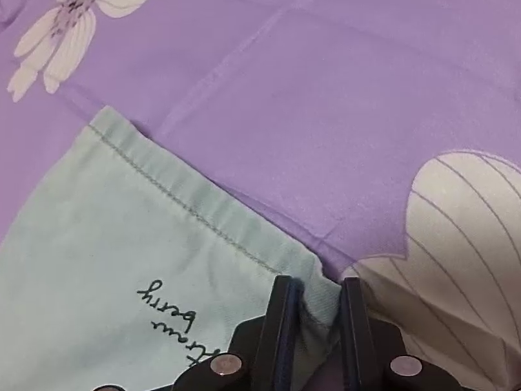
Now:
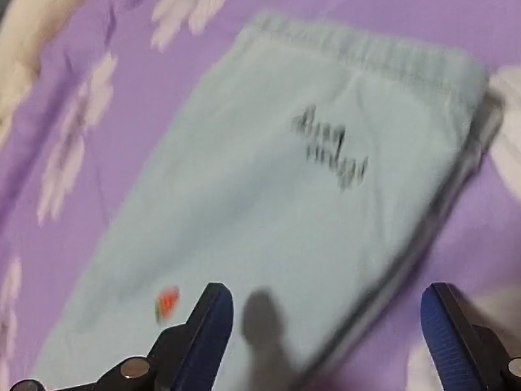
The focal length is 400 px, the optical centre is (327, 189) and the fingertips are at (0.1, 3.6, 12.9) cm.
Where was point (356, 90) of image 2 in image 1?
[208, 267]
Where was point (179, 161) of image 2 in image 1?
[16, 284]
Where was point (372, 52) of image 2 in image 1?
[226, 224]
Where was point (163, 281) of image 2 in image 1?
out of view
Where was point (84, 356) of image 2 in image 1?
out of view
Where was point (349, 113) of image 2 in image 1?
[201, 293]
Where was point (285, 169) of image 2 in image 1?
[133, 334]
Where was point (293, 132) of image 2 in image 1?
[139, 298]
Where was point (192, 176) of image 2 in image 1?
[28, 308]
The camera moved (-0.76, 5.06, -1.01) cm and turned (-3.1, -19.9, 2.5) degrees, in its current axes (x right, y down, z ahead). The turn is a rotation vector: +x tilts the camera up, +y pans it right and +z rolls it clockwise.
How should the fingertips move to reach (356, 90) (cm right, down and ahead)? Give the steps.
Match in image 1: (208, 267)
Lens distortion: small
Without the rotation = (208, 267) rotated by (3.1, 19.9, -2.5) degrees = (354, 244)
Disparity in y = 244 − 90 = 154 px
Pixels from centre = 244 − 189 = 55 px
Depth = (focal length × move down − pixels from centre × move ahead) / disparity = (400 × 5.06 − 55 × (-1.01)) / 154 = (2024 − (-55.55)) / 154 = 2079.55 / 154 = 13.5 cm
Right of the camera = (x − centre x) × depth / focal length = (356 − 327) × 13.5 / 400 = 1.0 cm
Down from the camera = (y − centre y) × depth / focal length = (90 − 189) × 13.5 / 400 = -3.3 cm
From the fingertips = (right, down, depth) − fingertips = (1.0, -3.3, 13.5) − (0.1, 3.6, 12.9) = (0.9, -6.9, 0.6) cm
Between the fingers? no
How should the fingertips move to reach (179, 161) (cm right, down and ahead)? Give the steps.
Match in image 1: (16, 284)
Lens distortion: too large to triangulate
Depth by eye ≈ 18.4 cm
Right of the camera ≈ -7.2 cm
Down from the camera ≈ -1.3 cm
From the fingertips = (right, down, depth) − fingertips = (-7.2, -1.3, 18.4) − (0.1, 3.6, 12.9) = (-7.3, -4.9, 5.5) cm
Between the fingers? no
